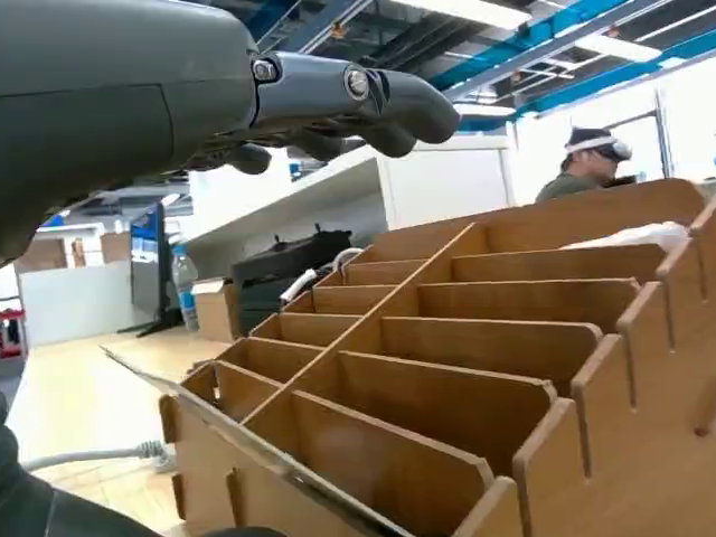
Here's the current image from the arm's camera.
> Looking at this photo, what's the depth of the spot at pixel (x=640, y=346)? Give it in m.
0.127 m
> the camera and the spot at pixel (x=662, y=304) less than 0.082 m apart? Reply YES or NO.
NO
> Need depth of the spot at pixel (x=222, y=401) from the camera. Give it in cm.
25.2 cm
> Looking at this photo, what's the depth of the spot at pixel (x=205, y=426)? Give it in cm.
19.2 cm
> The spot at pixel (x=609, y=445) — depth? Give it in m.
0.117 m
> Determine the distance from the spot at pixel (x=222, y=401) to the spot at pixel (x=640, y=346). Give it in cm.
19.9 cm
